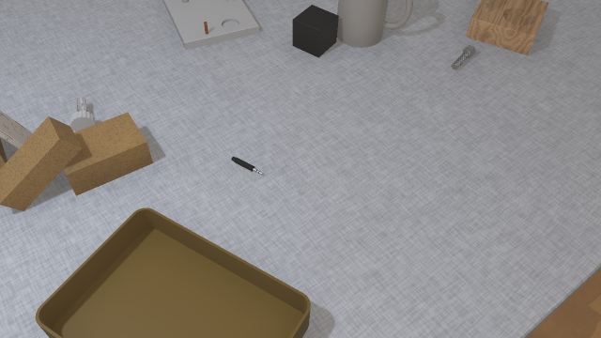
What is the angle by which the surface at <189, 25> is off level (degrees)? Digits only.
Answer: 0
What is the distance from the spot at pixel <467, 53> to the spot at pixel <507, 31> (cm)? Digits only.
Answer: 7.1
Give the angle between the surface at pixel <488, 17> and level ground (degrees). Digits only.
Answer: 1
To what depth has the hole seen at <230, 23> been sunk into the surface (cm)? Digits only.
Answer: 0.4
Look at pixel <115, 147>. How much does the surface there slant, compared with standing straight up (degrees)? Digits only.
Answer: 90
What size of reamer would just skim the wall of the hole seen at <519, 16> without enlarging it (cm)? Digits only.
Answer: 4.8
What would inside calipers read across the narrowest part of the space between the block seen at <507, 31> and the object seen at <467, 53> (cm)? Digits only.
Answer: 3.8
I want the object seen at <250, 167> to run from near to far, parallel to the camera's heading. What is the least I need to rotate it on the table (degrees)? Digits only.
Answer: 59
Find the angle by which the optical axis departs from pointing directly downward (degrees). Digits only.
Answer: 40
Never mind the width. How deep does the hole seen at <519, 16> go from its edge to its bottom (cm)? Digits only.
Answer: 1.1
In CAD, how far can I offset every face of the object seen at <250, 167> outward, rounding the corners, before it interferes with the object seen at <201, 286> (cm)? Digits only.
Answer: 12.0
